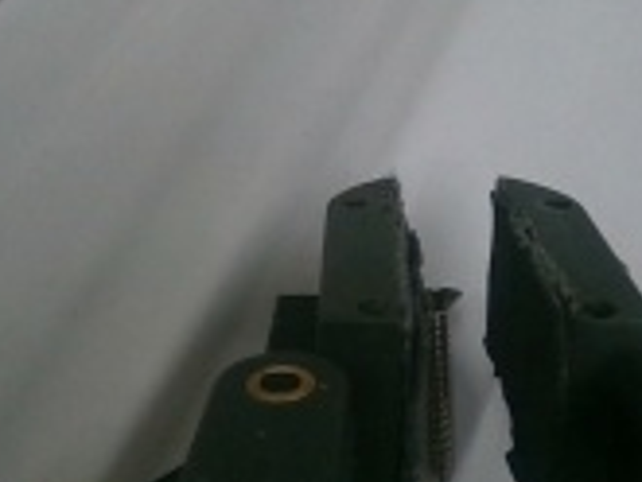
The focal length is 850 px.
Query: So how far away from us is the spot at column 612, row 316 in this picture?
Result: The depth is 71 mm.
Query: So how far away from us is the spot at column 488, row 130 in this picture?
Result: The depth is 130 mm.
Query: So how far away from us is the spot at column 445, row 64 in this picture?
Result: The depth is 134 mm.
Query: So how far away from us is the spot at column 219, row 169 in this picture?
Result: The depth is 123 mm.
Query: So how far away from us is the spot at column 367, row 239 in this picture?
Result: The depth is 88 mm.
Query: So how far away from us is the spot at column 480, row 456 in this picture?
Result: The depth is 110 mm.
